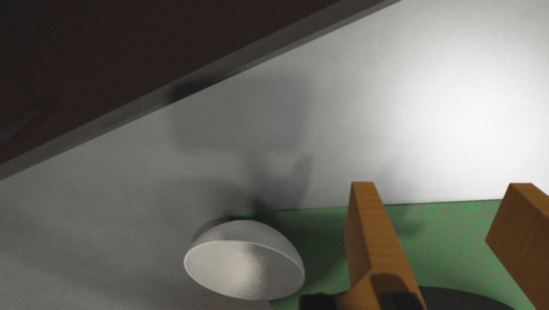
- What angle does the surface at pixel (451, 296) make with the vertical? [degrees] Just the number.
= 4
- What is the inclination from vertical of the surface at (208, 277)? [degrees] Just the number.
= 17
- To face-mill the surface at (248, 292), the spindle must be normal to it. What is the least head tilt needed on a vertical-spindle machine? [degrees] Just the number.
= 78
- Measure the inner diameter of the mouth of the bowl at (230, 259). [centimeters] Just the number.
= 8.1
